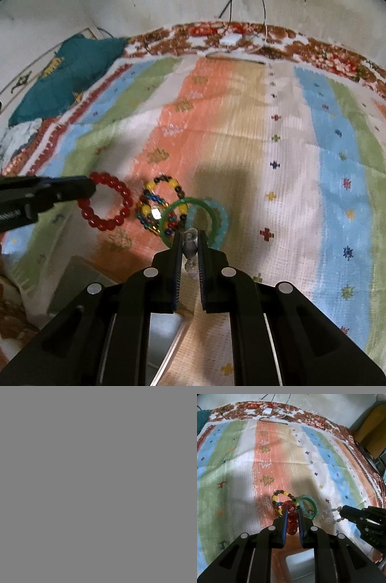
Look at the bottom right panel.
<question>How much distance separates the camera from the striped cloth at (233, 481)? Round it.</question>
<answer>22 cm.</answer>
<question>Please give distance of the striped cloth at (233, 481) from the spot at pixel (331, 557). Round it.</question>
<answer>27 cm.</answer>
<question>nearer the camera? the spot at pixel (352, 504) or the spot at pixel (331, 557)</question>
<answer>The spot at pixel (331, 557).</answer>
